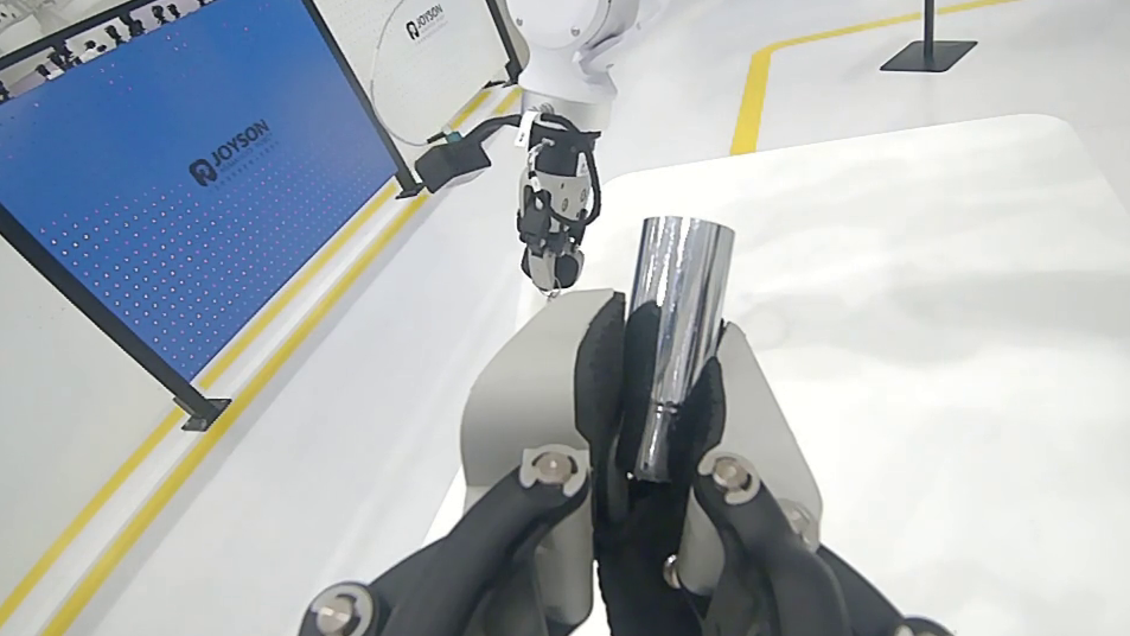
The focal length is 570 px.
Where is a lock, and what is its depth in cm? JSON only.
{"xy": [678, 334], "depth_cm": 11.5}
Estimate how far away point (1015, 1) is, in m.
2.424
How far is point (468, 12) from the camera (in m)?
3.447
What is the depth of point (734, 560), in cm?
8.3
